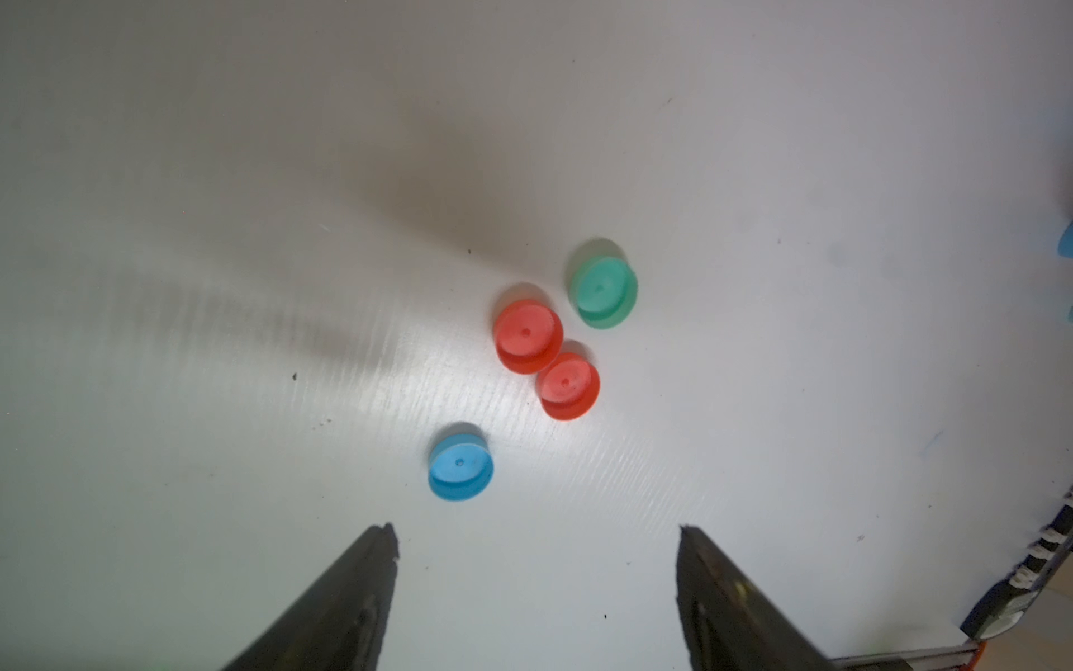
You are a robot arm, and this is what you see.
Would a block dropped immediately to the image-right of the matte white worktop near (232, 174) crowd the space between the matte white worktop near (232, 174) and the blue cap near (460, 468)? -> yes
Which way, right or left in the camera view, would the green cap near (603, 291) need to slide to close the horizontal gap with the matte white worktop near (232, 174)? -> left
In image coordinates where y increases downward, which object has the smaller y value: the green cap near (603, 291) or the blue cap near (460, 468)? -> the green cap
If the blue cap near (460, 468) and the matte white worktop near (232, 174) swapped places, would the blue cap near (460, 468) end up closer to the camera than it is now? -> yes
